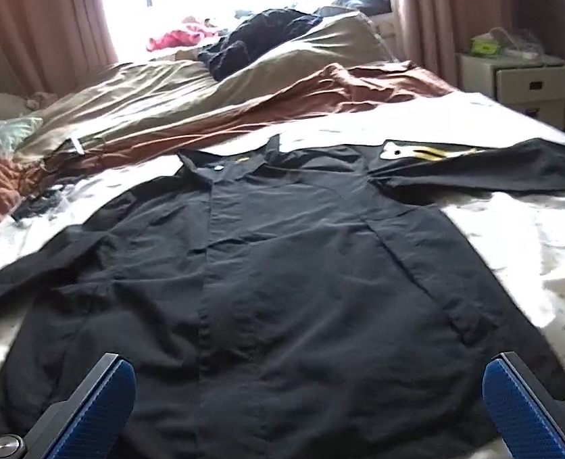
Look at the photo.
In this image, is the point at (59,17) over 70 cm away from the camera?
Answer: Yes.
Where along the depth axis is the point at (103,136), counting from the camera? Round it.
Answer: 112 cm.
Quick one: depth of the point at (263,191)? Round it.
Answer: 68 cm.
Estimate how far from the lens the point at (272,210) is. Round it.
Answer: 62 cm.
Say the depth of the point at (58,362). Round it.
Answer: 39 cm.
